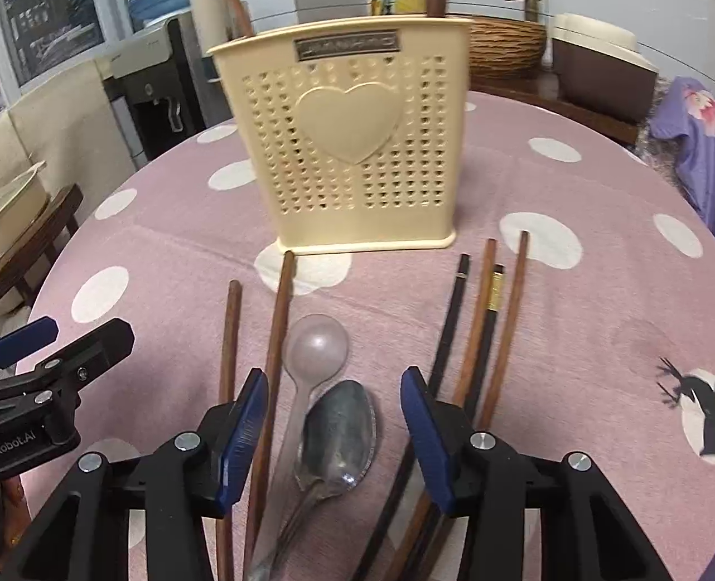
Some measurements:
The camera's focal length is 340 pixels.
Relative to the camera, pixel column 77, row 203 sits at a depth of forty-four centimetres.
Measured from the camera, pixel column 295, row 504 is thirteen centimetres away.
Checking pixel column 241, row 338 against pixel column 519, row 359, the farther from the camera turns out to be pixel column 241, row 338.
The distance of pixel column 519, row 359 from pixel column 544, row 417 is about four centimetres.
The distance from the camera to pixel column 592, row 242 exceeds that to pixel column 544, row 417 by eight centimetres.
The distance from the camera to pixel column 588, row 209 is twenty-six centimetres.
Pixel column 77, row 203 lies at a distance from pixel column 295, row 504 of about sixty centimetres.
